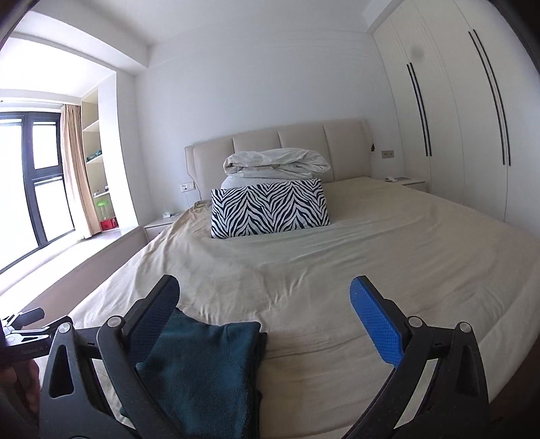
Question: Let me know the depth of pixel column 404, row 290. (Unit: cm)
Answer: 38.6 cm

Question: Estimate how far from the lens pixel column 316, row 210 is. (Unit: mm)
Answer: 1008 mm

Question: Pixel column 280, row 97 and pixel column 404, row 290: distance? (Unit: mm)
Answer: 2232 mm

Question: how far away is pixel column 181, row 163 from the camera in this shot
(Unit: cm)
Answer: 224.4 cm

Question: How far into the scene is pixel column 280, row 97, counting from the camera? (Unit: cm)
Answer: 203.5 cm

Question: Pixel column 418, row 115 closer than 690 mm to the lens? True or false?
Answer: false

